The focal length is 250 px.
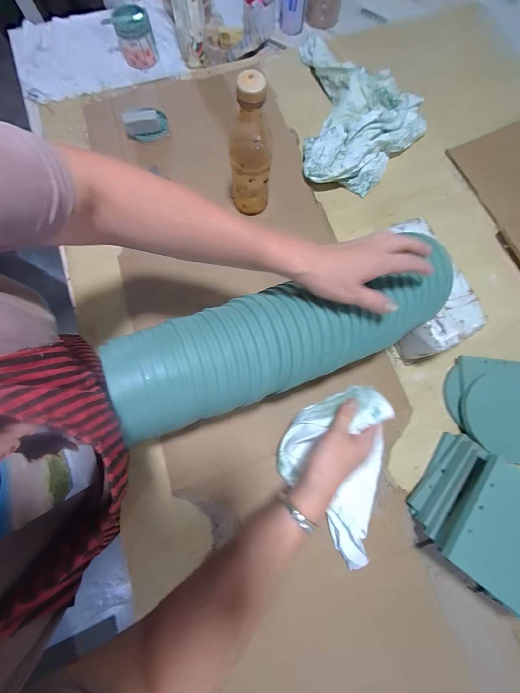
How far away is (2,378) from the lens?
6.84 inches

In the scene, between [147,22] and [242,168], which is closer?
[242,168]

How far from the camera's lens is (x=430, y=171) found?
0.559 meters

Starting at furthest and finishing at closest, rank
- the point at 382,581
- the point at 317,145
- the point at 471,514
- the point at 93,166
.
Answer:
1. the point at 317,145
2. the point at 382,581
3. the point at 471,514
4. the point at 93,166

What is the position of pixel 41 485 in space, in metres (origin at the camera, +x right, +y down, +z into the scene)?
(-0.164, 0.104, 0.189)

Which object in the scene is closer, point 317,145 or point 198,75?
point 317,145

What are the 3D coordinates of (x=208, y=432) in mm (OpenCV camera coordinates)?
(-87, 147, 428)

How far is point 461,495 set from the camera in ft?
1.162

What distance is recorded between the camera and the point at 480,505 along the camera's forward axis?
316 mm

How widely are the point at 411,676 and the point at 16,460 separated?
1.752ft

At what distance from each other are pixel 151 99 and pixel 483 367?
0.945m

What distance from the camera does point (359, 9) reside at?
0.729 metres

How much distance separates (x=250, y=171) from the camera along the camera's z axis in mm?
419

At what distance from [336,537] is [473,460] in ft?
0.780

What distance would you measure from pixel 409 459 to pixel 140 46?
110.6cm

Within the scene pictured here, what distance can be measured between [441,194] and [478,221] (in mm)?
95

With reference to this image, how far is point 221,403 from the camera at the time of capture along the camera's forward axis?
314mm

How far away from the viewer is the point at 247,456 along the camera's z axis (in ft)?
1.386

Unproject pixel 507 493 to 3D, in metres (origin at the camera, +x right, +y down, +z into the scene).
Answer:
(0.310, 0.184, 0.315)

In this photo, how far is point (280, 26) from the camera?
68.2 centimetres

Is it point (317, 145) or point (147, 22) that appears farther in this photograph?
point (147, 22)

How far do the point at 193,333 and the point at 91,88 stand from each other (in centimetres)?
77.1

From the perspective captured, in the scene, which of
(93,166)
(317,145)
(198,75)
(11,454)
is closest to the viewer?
(11,454)
